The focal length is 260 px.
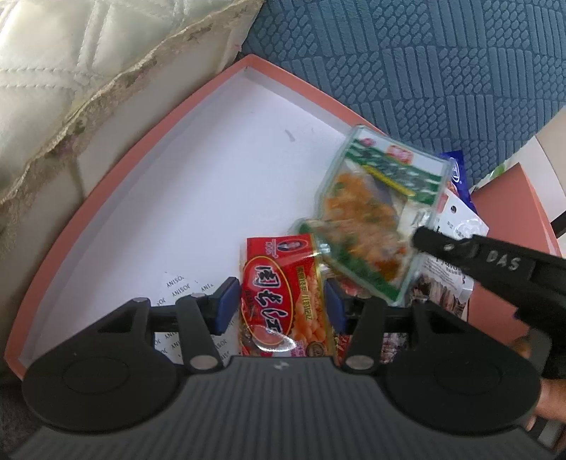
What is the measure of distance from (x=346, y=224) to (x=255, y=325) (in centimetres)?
10.2

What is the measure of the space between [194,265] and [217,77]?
172 mm

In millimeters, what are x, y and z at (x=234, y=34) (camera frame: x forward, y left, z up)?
(188, 44, 172)

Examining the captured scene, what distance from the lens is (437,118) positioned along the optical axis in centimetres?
25.8

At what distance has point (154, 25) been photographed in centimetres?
9.7

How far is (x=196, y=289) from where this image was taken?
169 millimetres

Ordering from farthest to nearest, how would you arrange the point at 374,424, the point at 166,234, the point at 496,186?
the point at 496,186 > the point at 166,234 > the point at 374,424

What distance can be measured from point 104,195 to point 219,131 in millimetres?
118

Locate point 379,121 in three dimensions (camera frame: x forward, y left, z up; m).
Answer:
(0.284, -0.114, 0.126)

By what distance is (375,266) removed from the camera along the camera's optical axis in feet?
0.620

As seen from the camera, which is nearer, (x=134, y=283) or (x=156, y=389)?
(x=156, y=389)

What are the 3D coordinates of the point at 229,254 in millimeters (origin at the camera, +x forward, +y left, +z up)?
(188, 39, -19)

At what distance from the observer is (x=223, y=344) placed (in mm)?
155

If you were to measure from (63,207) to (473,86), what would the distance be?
15.03 inches

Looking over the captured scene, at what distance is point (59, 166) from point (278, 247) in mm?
138

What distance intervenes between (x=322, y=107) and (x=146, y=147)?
0.199 metres

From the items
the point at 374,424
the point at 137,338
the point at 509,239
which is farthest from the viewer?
the point at 509,239

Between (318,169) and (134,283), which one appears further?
(318,169)

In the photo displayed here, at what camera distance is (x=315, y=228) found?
0.196 m

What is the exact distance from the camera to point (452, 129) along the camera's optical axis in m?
0.262

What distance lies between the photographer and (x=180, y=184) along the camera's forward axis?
0.192 metres

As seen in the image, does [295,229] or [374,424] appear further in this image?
[295,229]

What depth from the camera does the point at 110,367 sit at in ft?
0.166
